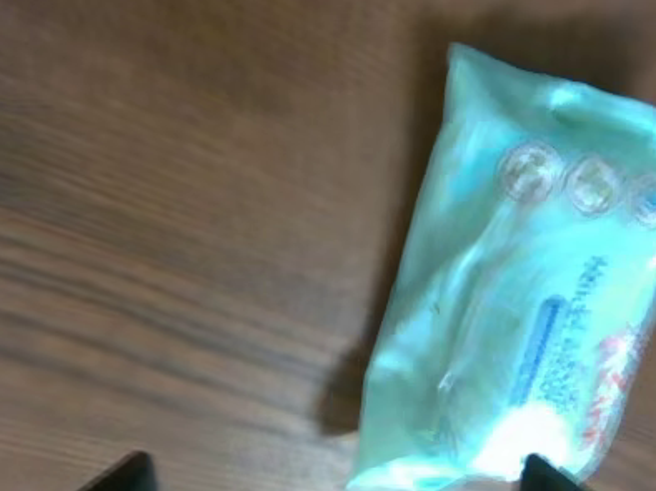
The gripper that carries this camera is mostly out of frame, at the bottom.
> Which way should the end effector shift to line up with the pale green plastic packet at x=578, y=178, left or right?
right
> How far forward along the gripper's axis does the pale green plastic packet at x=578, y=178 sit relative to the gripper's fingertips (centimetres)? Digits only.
5.7
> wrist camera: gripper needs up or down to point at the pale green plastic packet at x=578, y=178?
up
